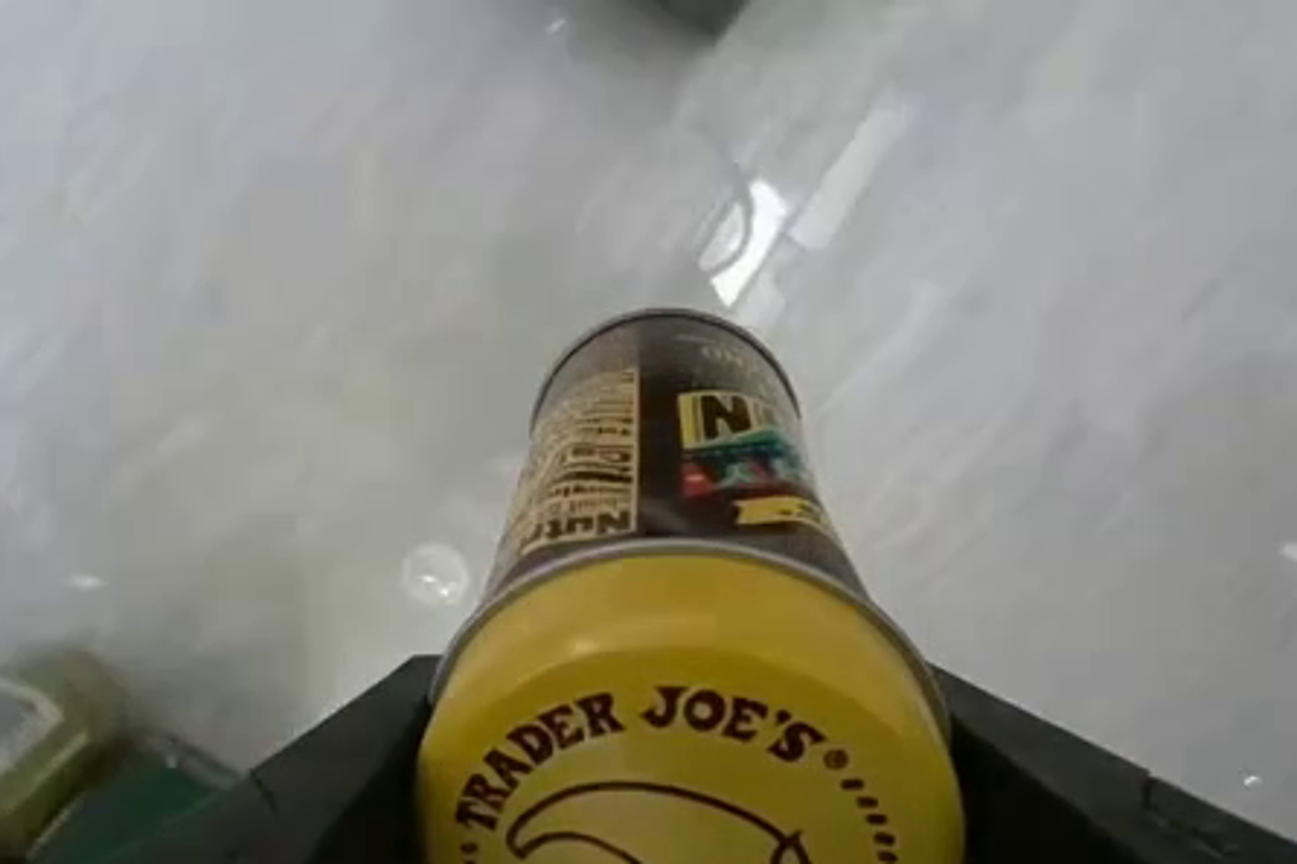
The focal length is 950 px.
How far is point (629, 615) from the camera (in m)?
0.069
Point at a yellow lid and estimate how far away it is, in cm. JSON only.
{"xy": [696, 813], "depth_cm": 7.2}
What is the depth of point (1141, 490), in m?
0.261
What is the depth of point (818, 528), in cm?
8.9
